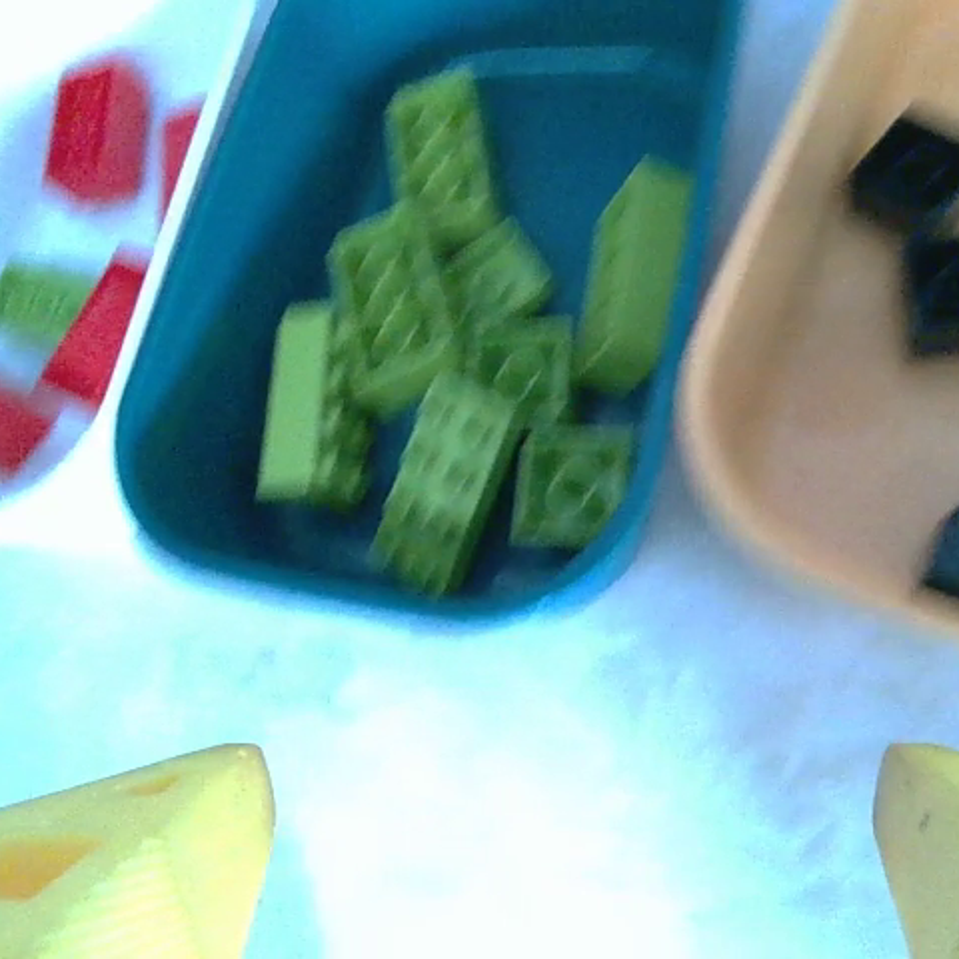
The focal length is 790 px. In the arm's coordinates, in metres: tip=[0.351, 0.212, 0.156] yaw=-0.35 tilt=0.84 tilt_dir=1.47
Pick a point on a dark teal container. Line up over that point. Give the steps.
Dark teal container: at (594, 84)
Where the gripper would land: (705, 779)
Error right in the picture ~ -0.026 m
Error up in the picture ~ 0.254 m
Picture right, in the arm's axes = (cos(yaw), sin(yaw)) = (cos(-0.35), sin(-0.35)) = (0.939, -0.343)
Picture up, in the arm's axes = (-sin(yaw), cos(yaw)) = (0.343, 0.939)
Move = error right * picture right + error up * picture up = -0.026 * (0.939, -0.343) + 0.254 * (0.343, 0.939) = (0.063, 0.247) m
Target = tip + move = (0.351, 0.212) + (0.063, 0.247) = (0.414, 0.459) m
Distance to move = sqrt(0.063**2 + 0.247**2) = 0.255 m
Lined up to begin with (within 0.02 m)? 0.255 >= 0.02, so no
